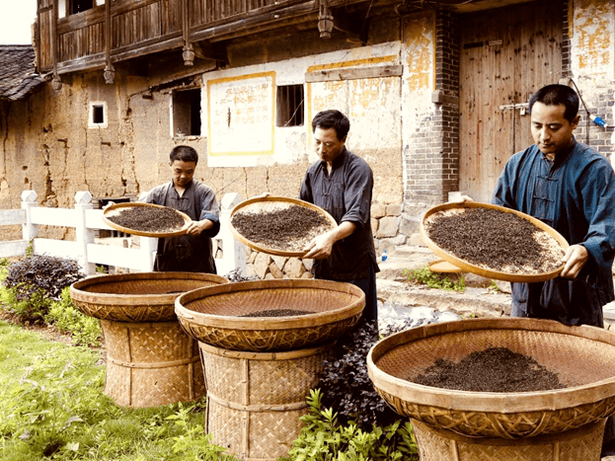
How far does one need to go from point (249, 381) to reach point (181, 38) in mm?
8167

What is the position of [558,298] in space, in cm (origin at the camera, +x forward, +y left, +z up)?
(254, -107, -29)

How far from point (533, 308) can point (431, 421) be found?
100 centimetres

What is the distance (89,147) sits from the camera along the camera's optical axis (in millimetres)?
13235

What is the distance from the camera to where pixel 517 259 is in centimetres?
250

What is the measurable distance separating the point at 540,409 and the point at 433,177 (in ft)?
20.6

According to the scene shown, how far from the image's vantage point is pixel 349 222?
3.32 m

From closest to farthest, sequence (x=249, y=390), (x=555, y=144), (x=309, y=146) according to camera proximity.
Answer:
1. (x=555, y=144)
2. (x=249, y=390)
3. (x=309, y=146)

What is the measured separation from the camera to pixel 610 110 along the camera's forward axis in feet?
21.1

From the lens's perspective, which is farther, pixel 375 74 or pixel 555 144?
pixel 375 74

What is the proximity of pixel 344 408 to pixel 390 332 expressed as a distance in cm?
48

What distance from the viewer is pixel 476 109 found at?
7895 millimetres

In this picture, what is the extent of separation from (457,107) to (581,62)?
5.76 ft

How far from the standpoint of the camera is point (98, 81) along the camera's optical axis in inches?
511

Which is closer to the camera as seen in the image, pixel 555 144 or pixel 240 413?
pixel 555 144

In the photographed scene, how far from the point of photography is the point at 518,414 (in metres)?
1.81

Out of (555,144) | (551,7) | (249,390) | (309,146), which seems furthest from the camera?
(309,146)

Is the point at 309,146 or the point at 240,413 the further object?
the point at 309,146

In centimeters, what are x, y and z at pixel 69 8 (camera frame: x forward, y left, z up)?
(1277, 499, 466)

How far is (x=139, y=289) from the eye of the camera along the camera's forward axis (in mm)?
4411

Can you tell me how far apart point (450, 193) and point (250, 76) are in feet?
13.4

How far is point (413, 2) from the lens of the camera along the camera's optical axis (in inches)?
295

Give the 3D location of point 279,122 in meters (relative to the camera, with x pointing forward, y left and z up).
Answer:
(9.70, 0.44, 1.73)
